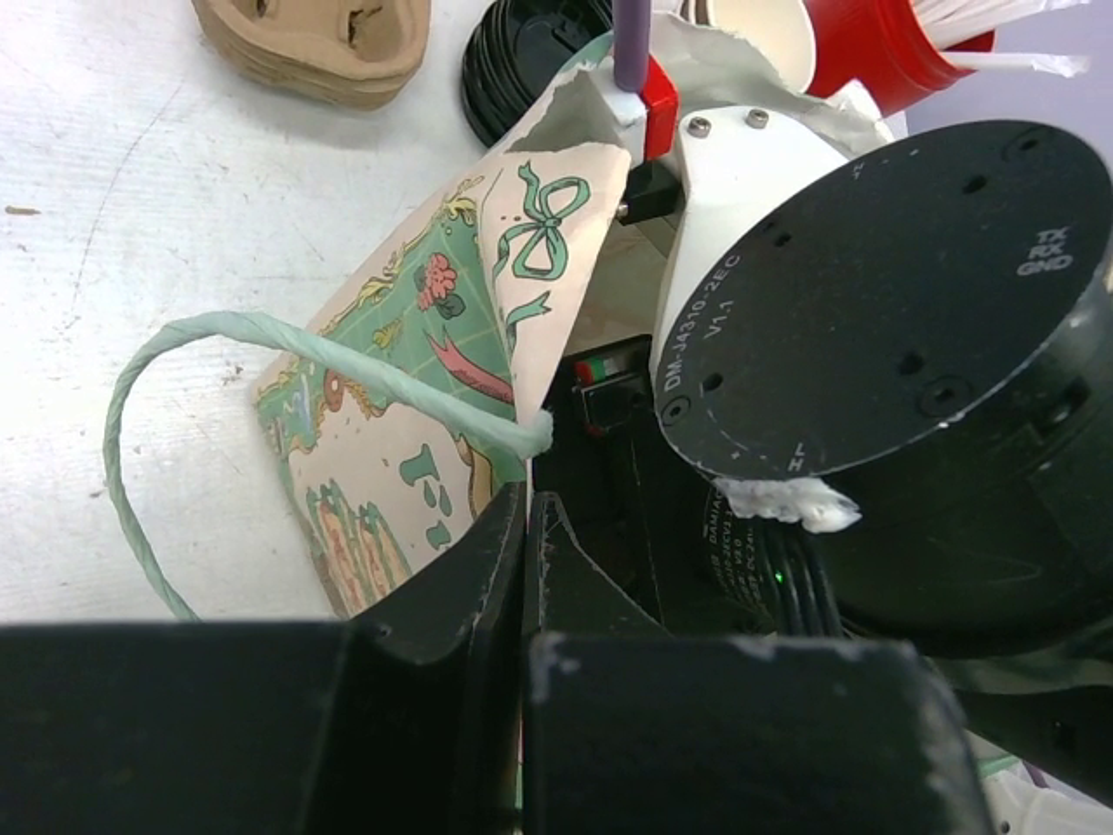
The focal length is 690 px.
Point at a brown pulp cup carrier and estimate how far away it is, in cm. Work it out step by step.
Position in the image: (280, 44)
Edges: (221, 54), (423, 54)
Size in pixels = 423 − 221 = 202 px
True size ≈ 9.2 cm
Depth = focal length × true size / size in pixels = 690 × 9.2 / 202 = 31.4 cm
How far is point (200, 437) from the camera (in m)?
0.334
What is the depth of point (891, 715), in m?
0.031
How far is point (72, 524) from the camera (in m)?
0.305
